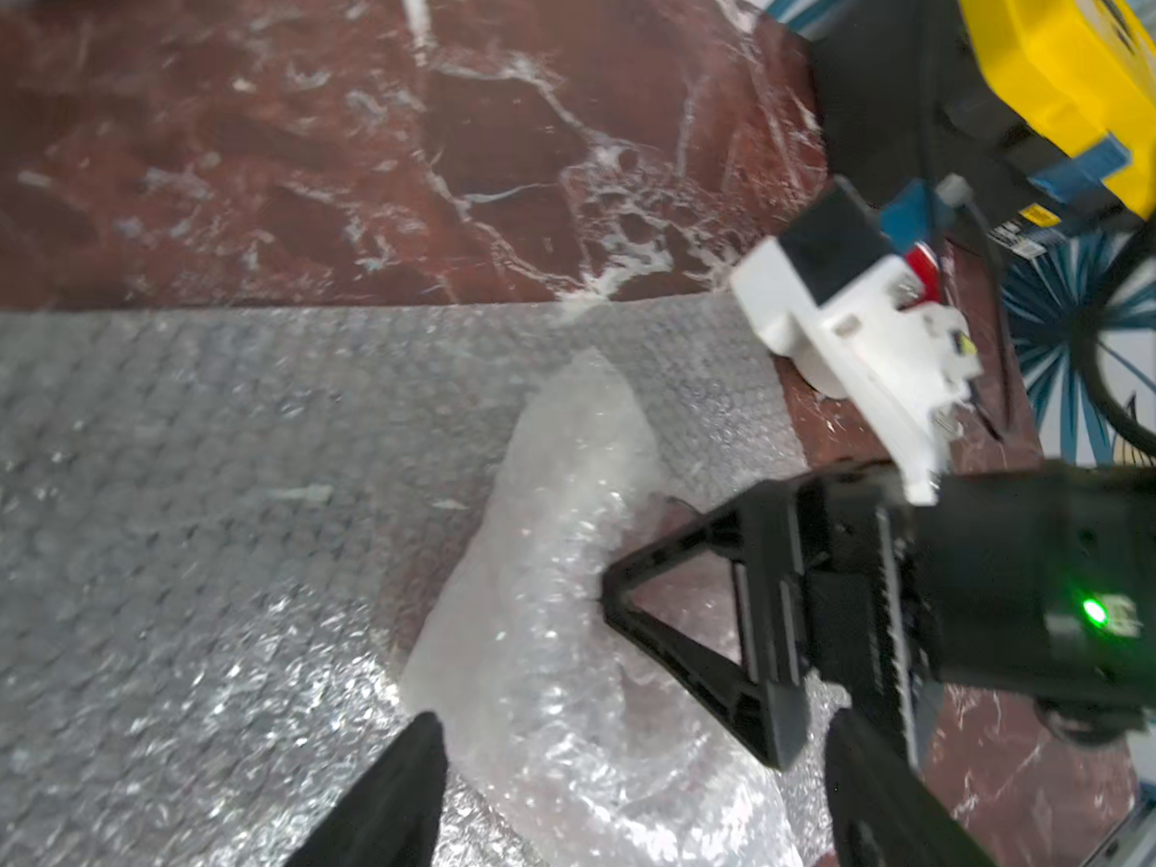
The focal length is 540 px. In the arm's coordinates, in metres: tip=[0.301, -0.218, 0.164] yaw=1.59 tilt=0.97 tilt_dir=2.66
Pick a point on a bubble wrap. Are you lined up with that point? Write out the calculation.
Bubble wrap: at (171, 505)
Going straight down, the gripper lands at: (499, 697)
Gap right in the image ≈ -0.087 m
Gap up in the image ≈ 0.054 m
Image right, in the arm's axes = (cos(yaw), sin(yaw)) = (cos(1.59), sin(1.59)) = (-0.019, 1.000)
Image up, in the arm's axes = (-sin(yaw), cos(yaw)) = (-1.000, -0.019)
Move = gap right × image right + gap up × image up = -0.087 × (-0.019, 1.000) + 0.054 × (-1.000, -0.019) = (-0.052, -0.088) m
Target = tip + move = (0.301, -0.218) + (-0.052, -0.088) = (0.249, -0.306) m
Length of the move = √((-0.052)² + (-0.088)²) = 0.102 m
Lined up (within 0.02 m)? 0.102 ≥ 0.02, so no
